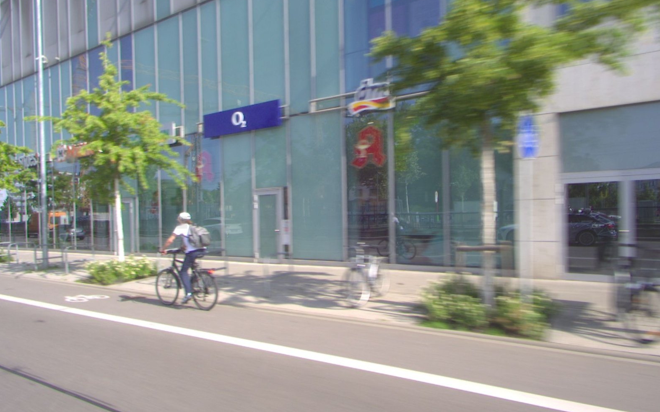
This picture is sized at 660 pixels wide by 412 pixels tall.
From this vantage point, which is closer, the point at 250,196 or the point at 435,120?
the point at 435,120

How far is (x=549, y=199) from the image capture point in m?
9.19

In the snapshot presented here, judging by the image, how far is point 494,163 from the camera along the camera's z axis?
40.2 feet

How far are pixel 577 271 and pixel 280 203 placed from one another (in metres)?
8.37

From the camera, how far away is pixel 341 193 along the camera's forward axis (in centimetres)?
1218

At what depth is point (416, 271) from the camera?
10.9 m

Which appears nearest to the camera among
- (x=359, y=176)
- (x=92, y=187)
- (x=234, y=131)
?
(x=92, y=187)

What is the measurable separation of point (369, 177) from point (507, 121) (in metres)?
62.7

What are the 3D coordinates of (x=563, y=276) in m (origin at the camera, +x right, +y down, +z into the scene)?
(5.15, 1.51, 9.09)

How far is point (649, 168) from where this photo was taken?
837 centimetres

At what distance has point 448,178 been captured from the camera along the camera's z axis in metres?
10.6

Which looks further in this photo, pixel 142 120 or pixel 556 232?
pixel 142 120

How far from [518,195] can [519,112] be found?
11.3 ft

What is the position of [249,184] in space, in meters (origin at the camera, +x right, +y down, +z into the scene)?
(-2.75, -0.72, 14.12)

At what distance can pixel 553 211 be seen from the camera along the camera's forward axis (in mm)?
9139

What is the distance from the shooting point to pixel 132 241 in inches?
690

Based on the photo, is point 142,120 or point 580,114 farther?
point 142,120

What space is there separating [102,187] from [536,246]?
12.0 meters

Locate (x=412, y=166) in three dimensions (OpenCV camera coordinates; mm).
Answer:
(6323, -2881, 31694)

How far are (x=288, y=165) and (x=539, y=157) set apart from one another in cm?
719

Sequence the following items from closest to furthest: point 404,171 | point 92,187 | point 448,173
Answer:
point 448,173 < point 92,187 < point 404,171

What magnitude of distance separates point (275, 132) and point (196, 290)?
7191 mm

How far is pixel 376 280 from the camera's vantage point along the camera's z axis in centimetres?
850
